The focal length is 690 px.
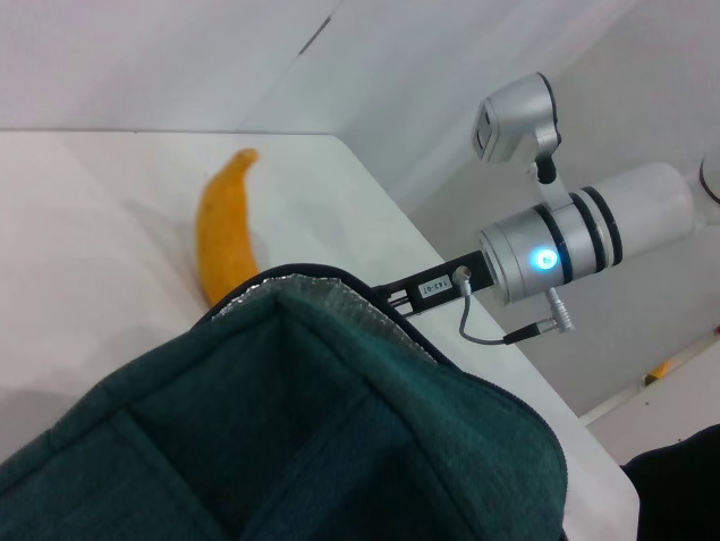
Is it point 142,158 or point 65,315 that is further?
point 142,158

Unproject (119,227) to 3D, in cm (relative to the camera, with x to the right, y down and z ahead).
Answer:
(-16.6, -3.0, 47.9)

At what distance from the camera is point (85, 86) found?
472mm

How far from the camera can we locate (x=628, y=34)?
1.523 m

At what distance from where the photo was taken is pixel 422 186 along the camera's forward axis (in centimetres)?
158.2

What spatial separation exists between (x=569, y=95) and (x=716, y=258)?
18.93 inches

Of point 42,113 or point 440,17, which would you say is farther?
point 440,17

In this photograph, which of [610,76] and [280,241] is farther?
[610,76]

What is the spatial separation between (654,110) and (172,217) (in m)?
1.308

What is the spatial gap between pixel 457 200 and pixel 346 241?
3.431 ft

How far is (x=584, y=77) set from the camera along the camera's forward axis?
1.572m

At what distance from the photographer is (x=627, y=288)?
5.283 ft

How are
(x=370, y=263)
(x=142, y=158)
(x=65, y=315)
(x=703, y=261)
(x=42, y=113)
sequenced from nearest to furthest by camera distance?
1. (x=65, y=315)
2. (x=42, y=113)
3. (x=142, y=158)
4. (x=370, y=263)
5. (x=703, y=261)

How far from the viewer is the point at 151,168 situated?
21.71 inches

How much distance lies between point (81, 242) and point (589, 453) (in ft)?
2.091

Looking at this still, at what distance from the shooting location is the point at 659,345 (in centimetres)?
162.8

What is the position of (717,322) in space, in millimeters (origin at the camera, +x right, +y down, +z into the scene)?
(800, 117, 1573)

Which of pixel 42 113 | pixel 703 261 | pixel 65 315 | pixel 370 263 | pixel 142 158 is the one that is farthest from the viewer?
pixel 703 261

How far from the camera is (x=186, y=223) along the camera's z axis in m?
0.538

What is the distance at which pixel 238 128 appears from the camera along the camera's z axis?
27.03 inches

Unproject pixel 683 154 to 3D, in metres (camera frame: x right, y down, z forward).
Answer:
(0.702, -0.252, 1.526)

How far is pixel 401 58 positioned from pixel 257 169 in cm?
25.4

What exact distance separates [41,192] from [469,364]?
1.551 ft
